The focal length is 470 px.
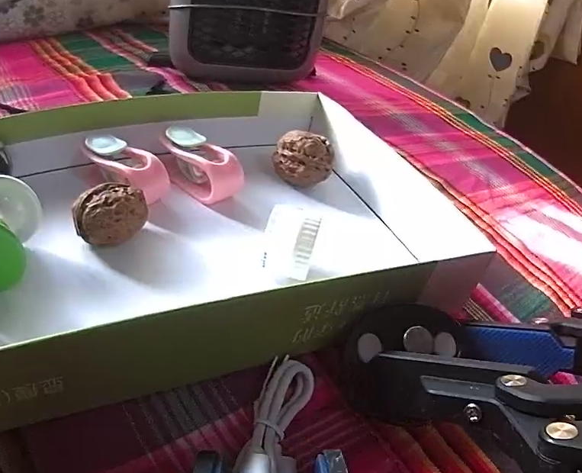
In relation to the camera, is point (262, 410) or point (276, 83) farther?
point (276, 83)

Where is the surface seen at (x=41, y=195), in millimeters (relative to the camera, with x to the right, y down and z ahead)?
(-115, -24, 198)

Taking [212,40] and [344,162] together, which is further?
[212,40]

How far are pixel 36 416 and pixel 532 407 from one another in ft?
0.423

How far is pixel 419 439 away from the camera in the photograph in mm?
140

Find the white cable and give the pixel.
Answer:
(269, 444)

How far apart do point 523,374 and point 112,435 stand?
0.376ft

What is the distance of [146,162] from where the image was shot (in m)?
0.200

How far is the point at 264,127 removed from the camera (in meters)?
0.264

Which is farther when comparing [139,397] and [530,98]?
[530,98]

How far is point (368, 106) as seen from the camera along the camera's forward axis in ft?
1.257

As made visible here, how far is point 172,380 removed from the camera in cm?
13.0

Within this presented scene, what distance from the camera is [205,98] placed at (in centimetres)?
23.7

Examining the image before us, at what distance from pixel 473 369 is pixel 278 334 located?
0.058 m

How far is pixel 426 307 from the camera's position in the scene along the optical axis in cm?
16.0

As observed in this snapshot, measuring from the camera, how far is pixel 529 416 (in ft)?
0.301

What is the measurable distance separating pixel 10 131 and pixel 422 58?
0.723m

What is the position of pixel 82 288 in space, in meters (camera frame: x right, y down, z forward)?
(-0.075, 0.017, 0.159)
